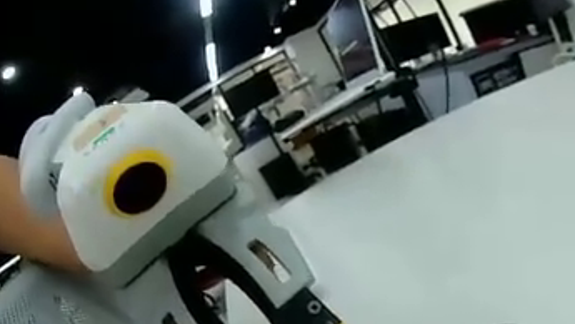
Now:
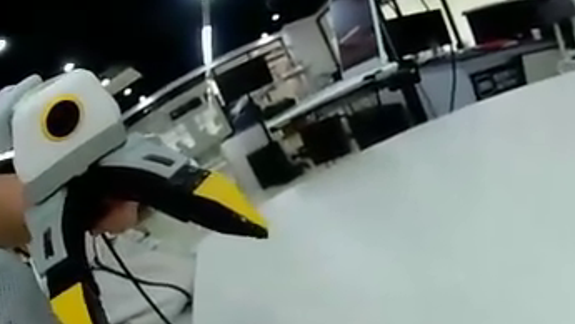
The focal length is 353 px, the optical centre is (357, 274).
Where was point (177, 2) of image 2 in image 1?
[179, 22]
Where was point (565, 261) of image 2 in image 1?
[534, 226]
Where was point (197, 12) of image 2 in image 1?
[199, 30]
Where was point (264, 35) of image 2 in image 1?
[267, 49]
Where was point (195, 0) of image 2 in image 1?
[197, 19]
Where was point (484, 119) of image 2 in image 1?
[481, 117]
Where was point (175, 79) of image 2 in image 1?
[183, 97]
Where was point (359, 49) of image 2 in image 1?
[360, 58]
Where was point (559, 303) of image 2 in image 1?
[527, 256]
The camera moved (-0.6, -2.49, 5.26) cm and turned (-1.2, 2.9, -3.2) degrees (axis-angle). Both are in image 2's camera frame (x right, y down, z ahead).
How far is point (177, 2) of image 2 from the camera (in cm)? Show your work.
Same point in image 1: (179, 22)
Lens distortion: too large to triangulate
Depth ≈ 216.4 cm
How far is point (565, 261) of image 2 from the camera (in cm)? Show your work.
Same point in image 1: (534, 226)
Lens distortion: too large to triangulate
Depth ≈ 18.5 cm
